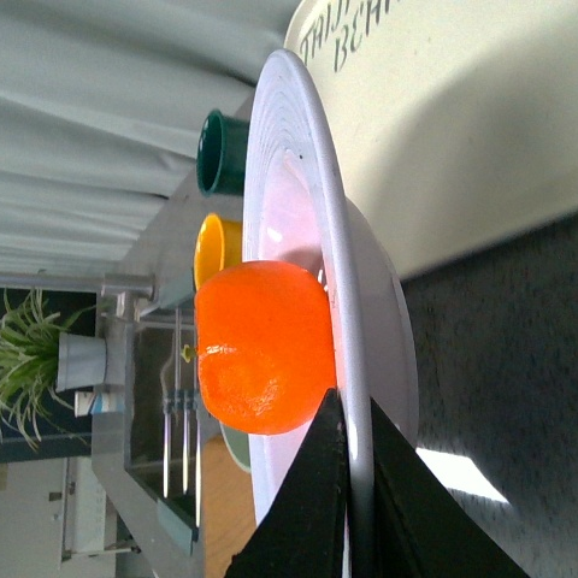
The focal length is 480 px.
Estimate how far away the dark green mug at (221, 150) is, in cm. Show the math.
Actual size: about 5.9 cm
Opposite edges: (218, 191), (225, 116)
Size in the image = sqrt((225 - 218)^2 + (191 - 116)^2) = 75 px
Distance = focal length * actual size / size in the image = 480 * 5.9 / 75 = 37.8 cm
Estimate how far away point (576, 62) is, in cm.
18.4
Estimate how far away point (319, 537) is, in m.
0.062
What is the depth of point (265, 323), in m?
0.144
